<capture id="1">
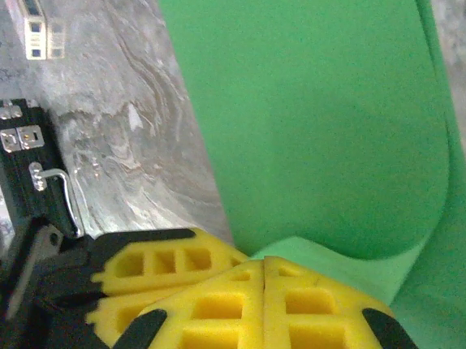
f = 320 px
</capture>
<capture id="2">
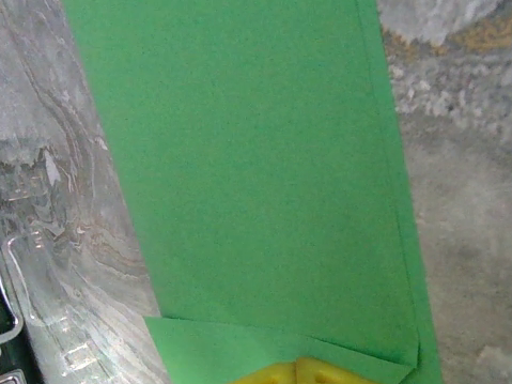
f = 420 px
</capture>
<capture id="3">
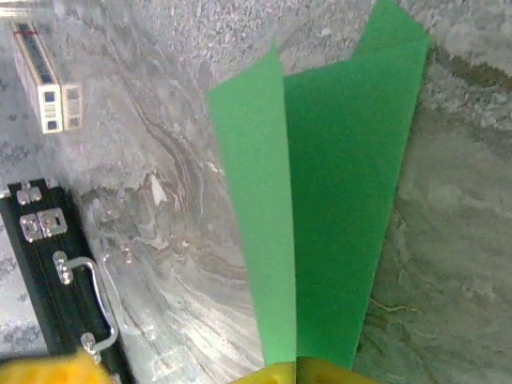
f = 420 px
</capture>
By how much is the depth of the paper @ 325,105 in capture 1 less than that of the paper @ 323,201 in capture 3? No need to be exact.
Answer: 3 centimeters
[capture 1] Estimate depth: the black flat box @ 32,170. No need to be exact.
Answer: 39 centimeters
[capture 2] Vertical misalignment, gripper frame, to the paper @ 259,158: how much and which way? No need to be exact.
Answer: 5 centimeters up
